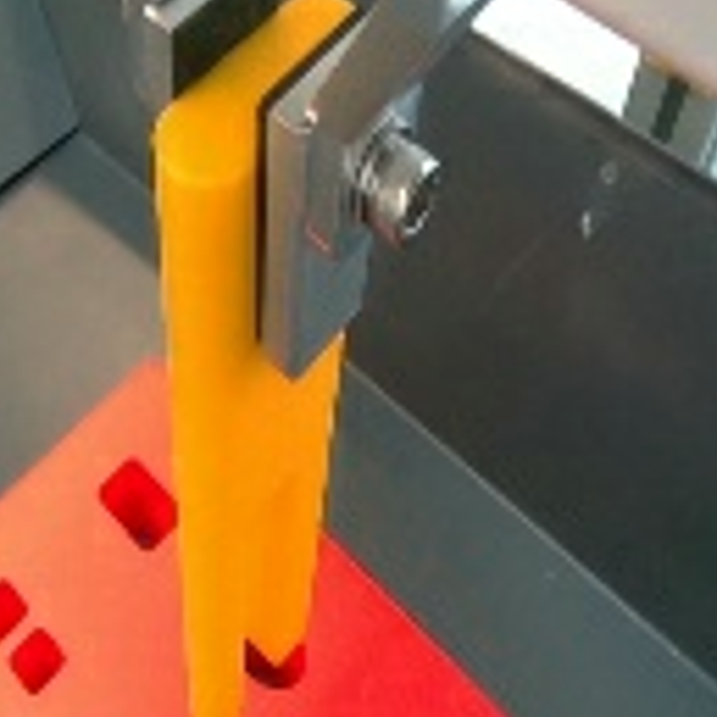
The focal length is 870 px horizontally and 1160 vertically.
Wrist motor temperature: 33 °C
Is pixel (x=241, y=119) at a shallower depth than pixel (x=697, y=358)? Answer: Yes
I need to know: is the bar seen at (x=241, y=358) over 210 millimeters from the camera? Answer: No
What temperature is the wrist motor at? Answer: 33 °C
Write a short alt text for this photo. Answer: A metal gripper holds an upright yellow-orange piece over a red surface with holes in it.
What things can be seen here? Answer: A yellow-orange piece, metal gripper jaws with a bolt, a red board with holes, and dark grey panels.
I'd like the distance from the camera to pixel (x=86, y=341). No need to be exact. Answer: The range from the camera to pixel (x=86, y=341) is 482 millimeters.
pixel (x=514, y=541) vs pixel (x=703, y=280), which is further away Answer: Looking at pixel (x=514, y=541) and pixel (x=703, y=280), the one further back is pixel (x=514, y=541).
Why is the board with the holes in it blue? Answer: It isn't blue; it's red.
